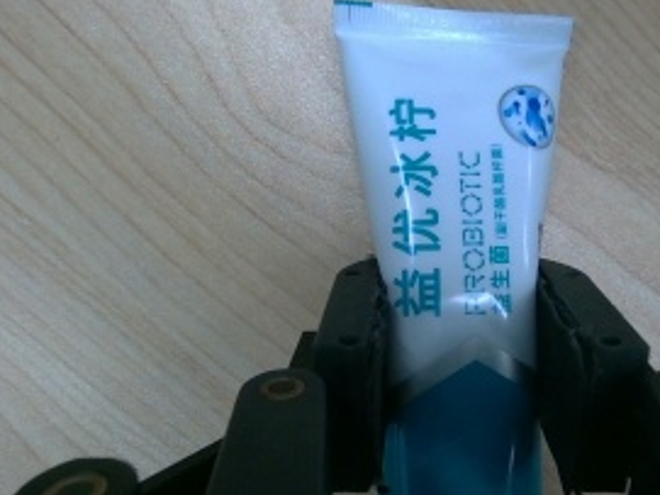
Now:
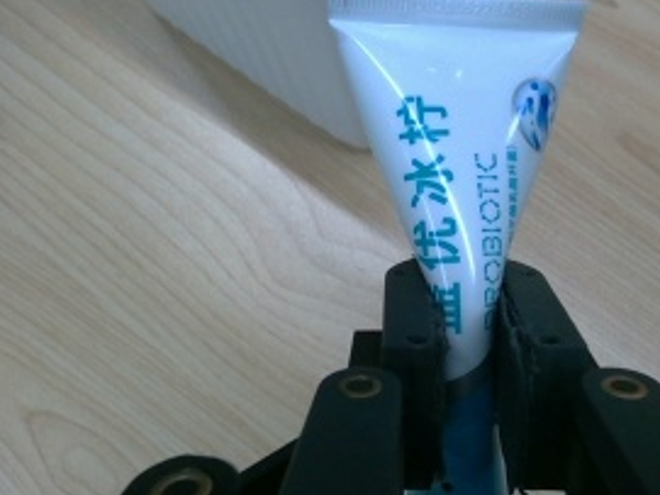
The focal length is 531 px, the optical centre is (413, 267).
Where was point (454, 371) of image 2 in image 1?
moved
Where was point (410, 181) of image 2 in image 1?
moved
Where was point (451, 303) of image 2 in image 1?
moved
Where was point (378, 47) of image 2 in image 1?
moved
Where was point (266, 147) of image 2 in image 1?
out of view
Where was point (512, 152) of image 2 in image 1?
moved
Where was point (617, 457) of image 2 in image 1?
on the gripper
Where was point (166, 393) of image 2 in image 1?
[61, 303]
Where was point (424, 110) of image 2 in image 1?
moved
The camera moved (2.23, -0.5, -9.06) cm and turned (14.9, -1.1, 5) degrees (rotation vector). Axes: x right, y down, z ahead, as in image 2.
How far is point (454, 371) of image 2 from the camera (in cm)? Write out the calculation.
In image 1: it moved, so can't triangulate
Depth ~ 9.2 cm
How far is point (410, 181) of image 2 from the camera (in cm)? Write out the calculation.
In image 1: it moved, so can't triangulate
Depth ~ 8.6 cm
